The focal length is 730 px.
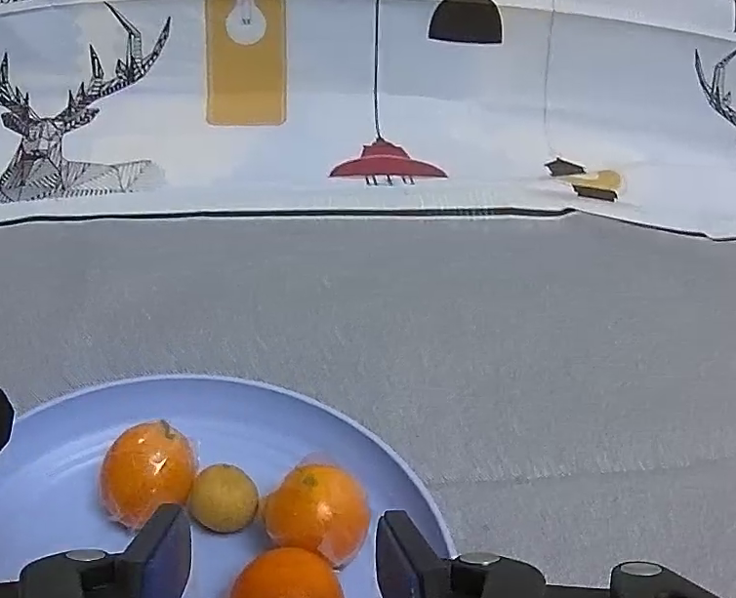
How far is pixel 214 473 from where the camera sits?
0.26 metres

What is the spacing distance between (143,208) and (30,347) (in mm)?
138

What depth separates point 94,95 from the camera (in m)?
0.53

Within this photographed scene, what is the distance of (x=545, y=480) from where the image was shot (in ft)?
0.99

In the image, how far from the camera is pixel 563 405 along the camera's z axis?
337mm

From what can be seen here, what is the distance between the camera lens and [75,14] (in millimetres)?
500

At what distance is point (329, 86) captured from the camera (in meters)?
0.55

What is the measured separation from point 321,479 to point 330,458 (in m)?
0.04

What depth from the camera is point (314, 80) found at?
0.54 metres

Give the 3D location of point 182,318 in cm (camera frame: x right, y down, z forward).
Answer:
(-9.5, 1.0, 36.5)

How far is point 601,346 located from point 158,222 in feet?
0.89

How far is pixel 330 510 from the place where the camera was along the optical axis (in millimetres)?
240

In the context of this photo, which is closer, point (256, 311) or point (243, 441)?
point (243, 441)

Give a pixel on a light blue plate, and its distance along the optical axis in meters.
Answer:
[389, 471], 0.270 meters

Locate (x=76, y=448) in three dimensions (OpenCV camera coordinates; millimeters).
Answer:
(-119, 61, 279)

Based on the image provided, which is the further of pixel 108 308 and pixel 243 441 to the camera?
pixel 108 308

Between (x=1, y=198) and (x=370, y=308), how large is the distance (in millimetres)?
271

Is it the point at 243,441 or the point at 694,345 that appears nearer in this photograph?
the point at 243,441
